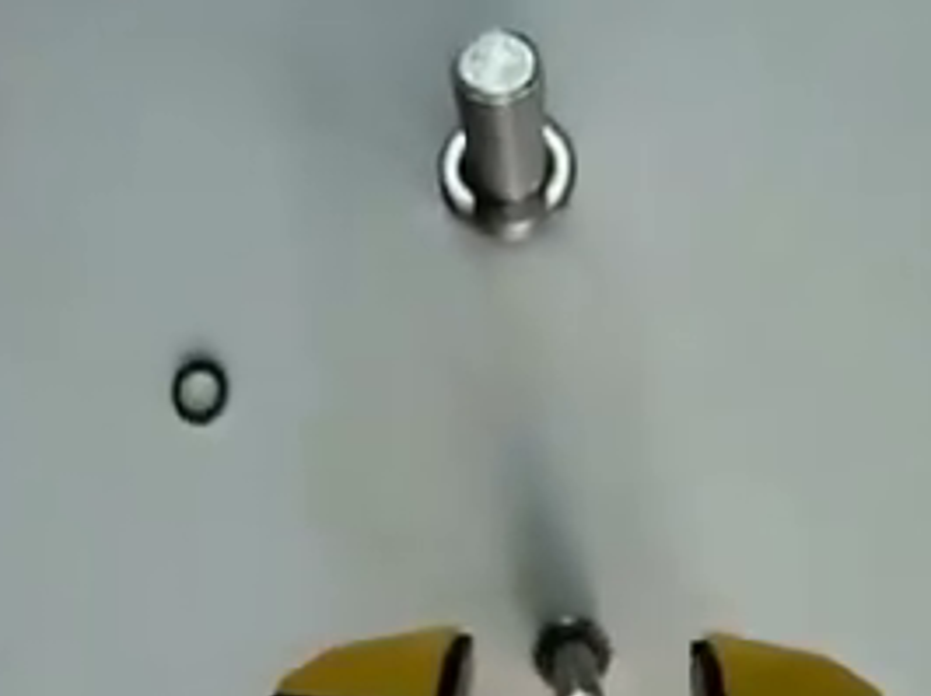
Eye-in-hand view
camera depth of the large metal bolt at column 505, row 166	0.169 m.
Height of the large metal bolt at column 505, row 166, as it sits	0.067 m.
